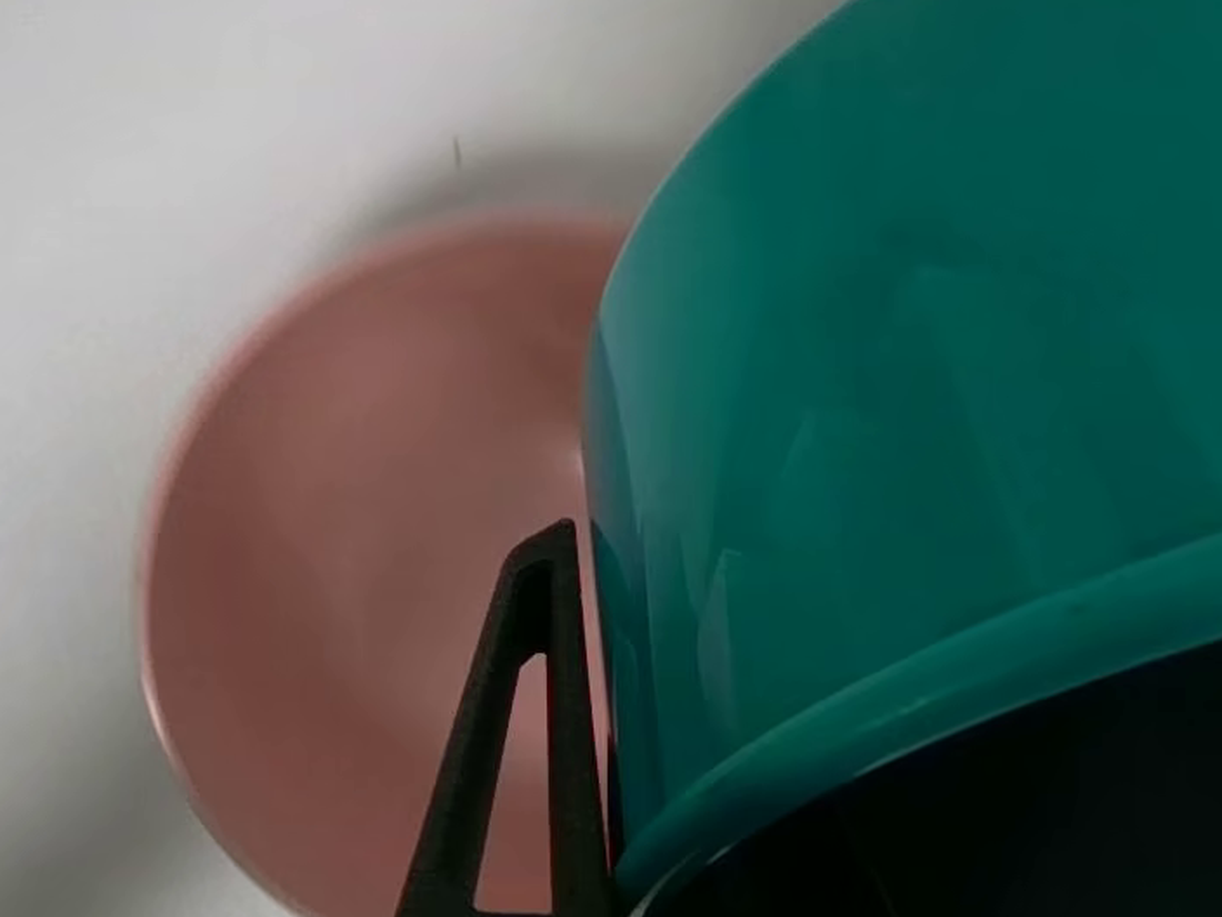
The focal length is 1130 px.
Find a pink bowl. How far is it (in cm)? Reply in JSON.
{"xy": [379, 448], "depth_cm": 25.6}
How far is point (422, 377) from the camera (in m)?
0.25
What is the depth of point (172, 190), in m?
0.27
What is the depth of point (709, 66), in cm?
27.3
